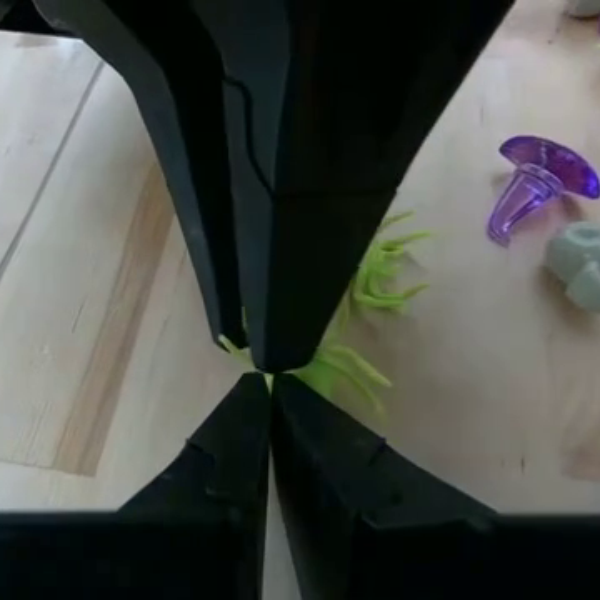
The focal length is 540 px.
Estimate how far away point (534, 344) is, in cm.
10.9
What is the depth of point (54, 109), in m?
0.18
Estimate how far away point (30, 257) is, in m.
0.15
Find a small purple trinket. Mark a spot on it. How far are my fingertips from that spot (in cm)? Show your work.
Where the fingertips would meet: pixel (271, 399), depth ~ 11.0 cm
Small purple trinket: pixel (555, 172), depth ~ 12.3 cm
Ahead = object depth - fingertip depth = 12.3 - 11.0 = 1.3 cm
Right of the fingertips ~ 6.7 cm
Down from the fingertips ~ -4.9 cm
Straight-line distance = sqrt(ahead**2 + right**2 + down**2) = sqrt(1.3**2 + 6.7**2 + (-4.9)**2) = 8.4 cm
